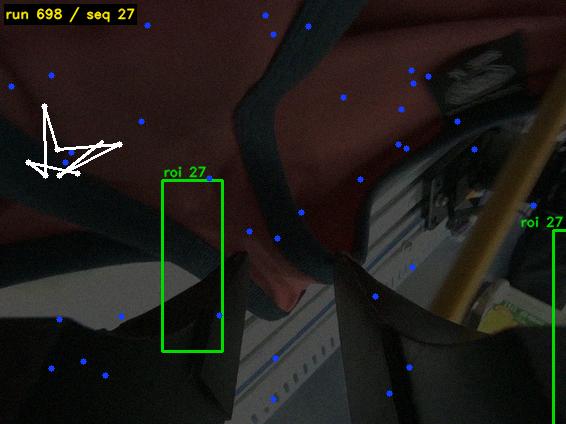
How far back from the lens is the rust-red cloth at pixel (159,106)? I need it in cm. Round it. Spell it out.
eleven centimetres

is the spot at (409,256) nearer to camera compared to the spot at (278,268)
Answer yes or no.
no

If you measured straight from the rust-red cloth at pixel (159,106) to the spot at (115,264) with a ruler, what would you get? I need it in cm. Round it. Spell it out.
seven centimetres

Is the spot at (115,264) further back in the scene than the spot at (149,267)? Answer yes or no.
no

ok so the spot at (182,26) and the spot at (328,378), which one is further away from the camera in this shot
the spot at (328,378)

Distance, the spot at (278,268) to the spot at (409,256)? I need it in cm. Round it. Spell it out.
twenty-two centimetres

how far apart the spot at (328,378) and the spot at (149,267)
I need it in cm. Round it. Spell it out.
twenty-four centimetres

